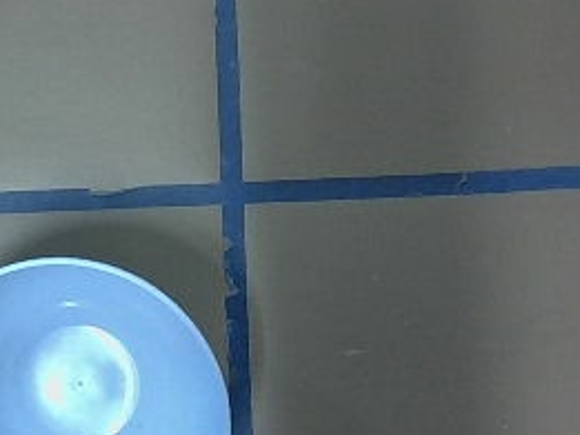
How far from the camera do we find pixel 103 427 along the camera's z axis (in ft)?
1.53

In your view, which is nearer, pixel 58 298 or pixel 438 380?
pixel 58 298

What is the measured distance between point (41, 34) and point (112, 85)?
0.04 m

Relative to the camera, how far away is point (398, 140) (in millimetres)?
465

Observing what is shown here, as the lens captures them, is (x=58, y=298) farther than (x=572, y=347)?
No

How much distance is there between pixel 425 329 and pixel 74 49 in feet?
0.66

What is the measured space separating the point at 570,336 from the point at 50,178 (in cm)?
24.1

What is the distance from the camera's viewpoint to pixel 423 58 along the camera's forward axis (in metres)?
0.46

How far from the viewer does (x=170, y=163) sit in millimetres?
460

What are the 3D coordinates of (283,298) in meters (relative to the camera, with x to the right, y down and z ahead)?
(-0.004, 0.036, 0.472)

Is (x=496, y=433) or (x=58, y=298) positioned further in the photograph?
(x=496, y=433)

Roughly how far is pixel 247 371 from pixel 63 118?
5.60 inches

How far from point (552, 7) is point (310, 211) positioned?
137 millimetres

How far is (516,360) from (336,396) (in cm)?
8.1

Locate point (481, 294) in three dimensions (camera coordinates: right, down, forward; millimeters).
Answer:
(83, 33, 476)

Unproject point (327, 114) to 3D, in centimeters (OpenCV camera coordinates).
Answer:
(1.6, -4.6, 46.1)

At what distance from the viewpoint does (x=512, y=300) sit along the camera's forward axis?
18.80 inches

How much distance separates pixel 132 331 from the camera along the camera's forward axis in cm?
45.3

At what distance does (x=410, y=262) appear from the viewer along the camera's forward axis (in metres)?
0.47

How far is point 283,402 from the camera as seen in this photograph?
479 mm

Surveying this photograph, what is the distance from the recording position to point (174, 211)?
0.46 meters
